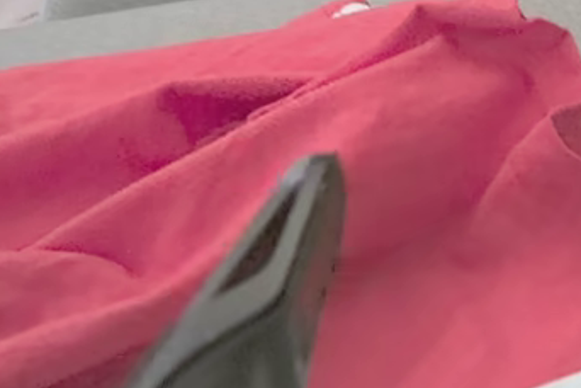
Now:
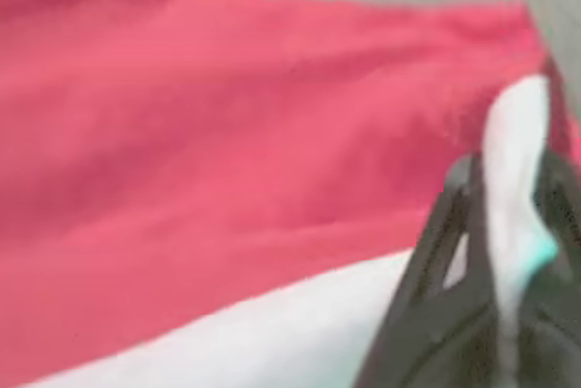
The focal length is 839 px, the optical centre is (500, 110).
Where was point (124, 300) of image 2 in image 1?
[320, 13]
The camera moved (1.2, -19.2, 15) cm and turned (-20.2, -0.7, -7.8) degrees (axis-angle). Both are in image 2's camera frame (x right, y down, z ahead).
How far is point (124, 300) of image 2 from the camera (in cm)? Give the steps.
Same point in image 1: (320, 13)
Lens distortion: small
Corrected for the turn = (320, 13) rotated by (20.2, 0.7, 7.8) degrees = (349, -339)
Shift in y = -339 − 300 = -639 px
Pixels from centre = -339 − 110 = -449 px
Depth = (focal length × move down − pixels from centre × move ahead) / shift = (839 × (-19.2) − (-449) × 15) / (-639) = (-16108.8 − (-6735)) / (-639) = -9373.8 / (-639) = 14.7 cm
